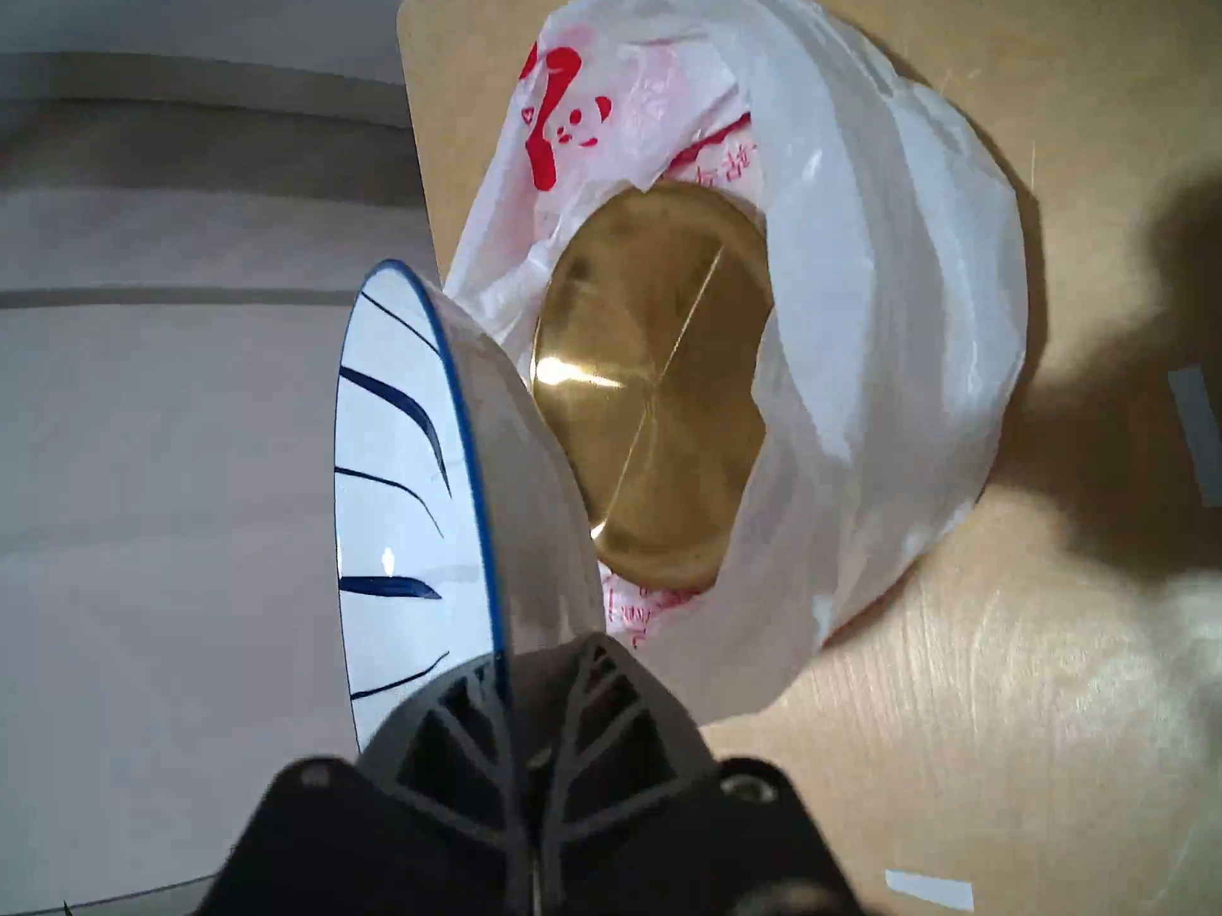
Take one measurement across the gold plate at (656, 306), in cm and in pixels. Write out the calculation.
True span ≈ 22.1 cm
Edges: (637, 583), (661, 181)
Span in pixels = √((661 - 637)² + (583 - 181)²) = 403 px
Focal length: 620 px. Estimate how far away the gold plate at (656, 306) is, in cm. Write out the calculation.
Distance from the camera = focal length · true span / span in pixels = 620 · 22.1 / 403 = 34.0 cm
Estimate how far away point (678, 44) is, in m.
0.269
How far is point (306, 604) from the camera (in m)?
1.514
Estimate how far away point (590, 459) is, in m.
0.389
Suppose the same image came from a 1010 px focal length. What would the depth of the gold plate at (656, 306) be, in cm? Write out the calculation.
Distance from the camera = focal length · true span / span in pixels = 1010 · 22.1 / 403 = 55.4 cm
